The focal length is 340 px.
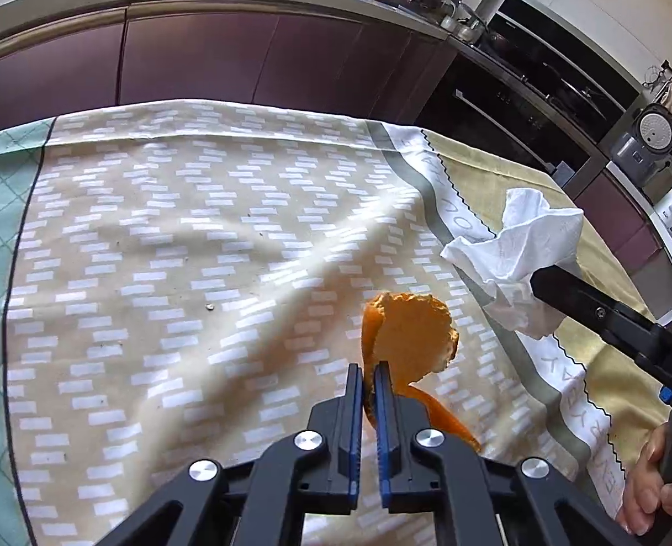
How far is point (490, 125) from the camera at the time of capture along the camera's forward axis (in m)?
1.32

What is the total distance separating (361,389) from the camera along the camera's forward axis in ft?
0.34

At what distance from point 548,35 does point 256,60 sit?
5.317ft

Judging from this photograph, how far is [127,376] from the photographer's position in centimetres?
11.2

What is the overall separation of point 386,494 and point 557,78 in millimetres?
1716

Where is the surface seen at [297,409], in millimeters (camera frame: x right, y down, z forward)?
(-17, 56, 131)

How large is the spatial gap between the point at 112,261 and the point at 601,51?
2106mm

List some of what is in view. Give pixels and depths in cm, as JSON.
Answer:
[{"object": "tissue", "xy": [523, 246], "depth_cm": 14.2}, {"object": "patterned tablecloth", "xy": [167, 260], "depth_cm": 15.0}, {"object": "orange peel", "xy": [409, 339], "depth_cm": 12.2}, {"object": "oven", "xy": [498, 114], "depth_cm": 127.9}]

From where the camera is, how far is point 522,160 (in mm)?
1309

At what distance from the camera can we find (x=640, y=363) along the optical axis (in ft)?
0.30

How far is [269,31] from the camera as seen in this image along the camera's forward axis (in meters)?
0.56

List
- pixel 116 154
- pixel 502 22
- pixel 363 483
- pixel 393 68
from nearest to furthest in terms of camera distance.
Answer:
pixel 363 483 < pixel 116 154 < pixel 393 68 < pixel 502 22

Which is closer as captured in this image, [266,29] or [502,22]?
[266,29]

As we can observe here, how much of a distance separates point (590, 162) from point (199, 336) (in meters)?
1.58

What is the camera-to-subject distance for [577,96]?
1096 millimetres

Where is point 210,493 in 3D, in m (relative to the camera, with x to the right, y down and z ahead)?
(-0.028, 0.047, 0.059)

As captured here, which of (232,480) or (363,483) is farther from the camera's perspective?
(363,483)

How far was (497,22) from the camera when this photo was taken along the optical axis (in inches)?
51.96
